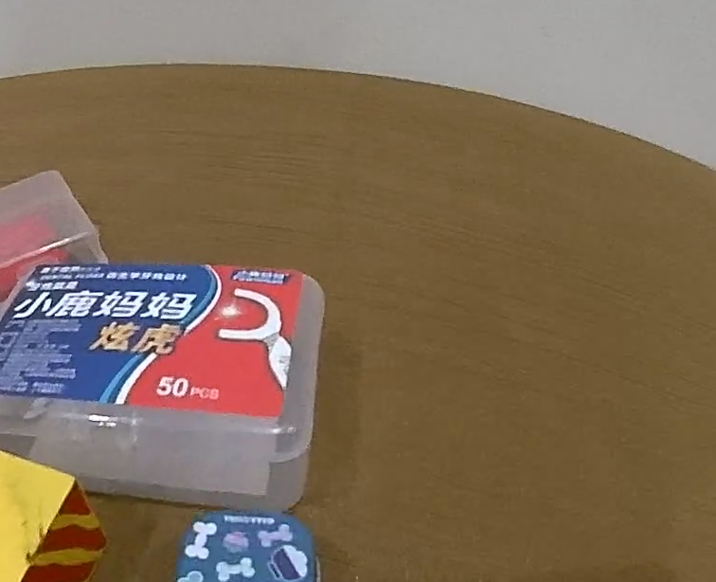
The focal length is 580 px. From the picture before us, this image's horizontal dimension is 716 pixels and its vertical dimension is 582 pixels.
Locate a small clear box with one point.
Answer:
(30, 238)

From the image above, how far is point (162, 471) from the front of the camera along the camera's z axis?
0.453ft

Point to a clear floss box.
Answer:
(149,377)

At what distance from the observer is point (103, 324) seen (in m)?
0.156

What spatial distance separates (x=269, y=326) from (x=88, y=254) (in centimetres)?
8.8

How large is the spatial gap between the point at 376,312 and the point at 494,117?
25.5 centimetres

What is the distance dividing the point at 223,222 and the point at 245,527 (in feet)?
0.537

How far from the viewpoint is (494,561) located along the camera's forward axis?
0.143 meters

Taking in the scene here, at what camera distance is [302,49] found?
456mm

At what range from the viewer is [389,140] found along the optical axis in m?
0.340

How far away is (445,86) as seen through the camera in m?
0.451

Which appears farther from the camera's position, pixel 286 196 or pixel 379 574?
pixel 286 196

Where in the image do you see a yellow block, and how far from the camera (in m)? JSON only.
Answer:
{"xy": [9, 537], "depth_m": 0.104}

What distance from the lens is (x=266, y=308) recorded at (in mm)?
167

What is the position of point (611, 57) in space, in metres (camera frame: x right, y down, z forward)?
(0.211, -0.203, 0.423)

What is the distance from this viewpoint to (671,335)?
239 millimetres

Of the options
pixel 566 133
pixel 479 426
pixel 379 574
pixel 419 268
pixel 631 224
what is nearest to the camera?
pixel 379 574

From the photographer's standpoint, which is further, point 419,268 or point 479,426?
point 419,268

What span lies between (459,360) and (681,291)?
15.2cm

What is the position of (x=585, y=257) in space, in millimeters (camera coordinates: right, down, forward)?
(112, -22, 274)
